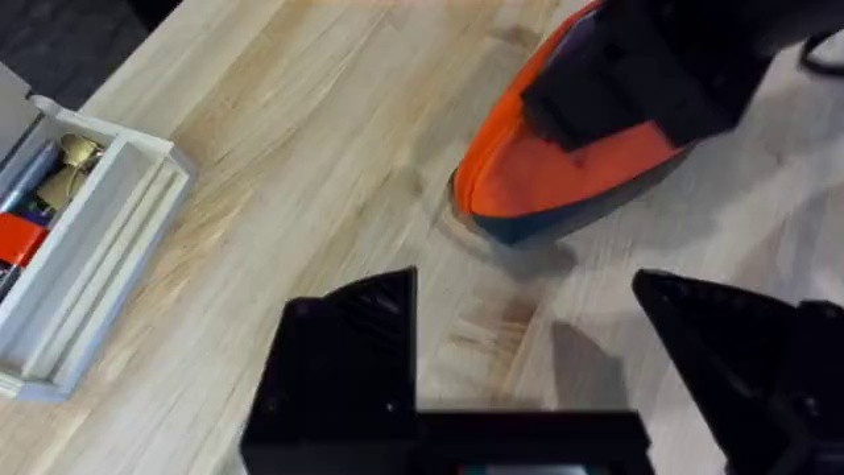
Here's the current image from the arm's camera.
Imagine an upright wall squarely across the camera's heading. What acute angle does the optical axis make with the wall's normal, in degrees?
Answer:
Approximately 67 degrees
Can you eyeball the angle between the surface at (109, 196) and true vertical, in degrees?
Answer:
Approximately 9 degrees
